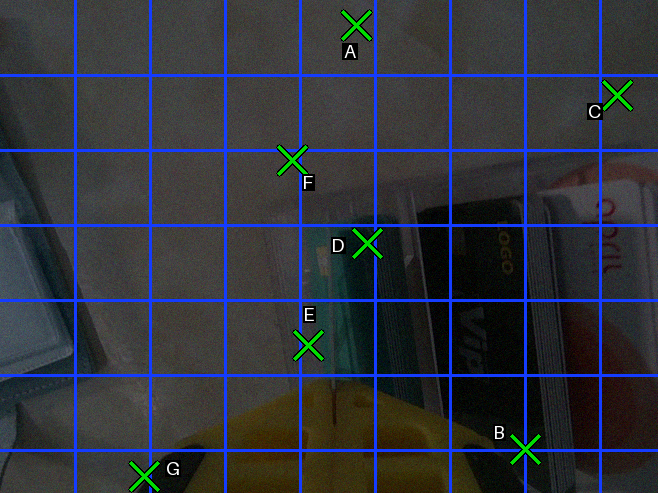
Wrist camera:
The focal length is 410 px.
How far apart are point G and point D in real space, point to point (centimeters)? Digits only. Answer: 15.3
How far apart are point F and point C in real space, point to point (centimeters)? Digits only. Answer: 14.2
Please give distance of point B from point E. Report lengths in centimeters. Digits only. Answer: 9.0
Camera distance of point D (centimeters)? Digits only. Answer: 12.5
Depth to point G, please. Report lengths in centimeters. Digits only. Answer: 18.2
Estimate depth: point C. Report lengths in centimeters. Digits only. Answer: 17.2
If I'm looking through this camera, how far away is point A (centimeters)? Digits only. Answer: 16.8
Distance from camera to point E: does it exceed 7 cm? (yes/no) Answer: yes
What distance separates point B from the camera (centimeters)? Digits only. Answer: 11.9
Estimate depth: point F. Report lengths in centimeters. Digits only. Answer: 17.2
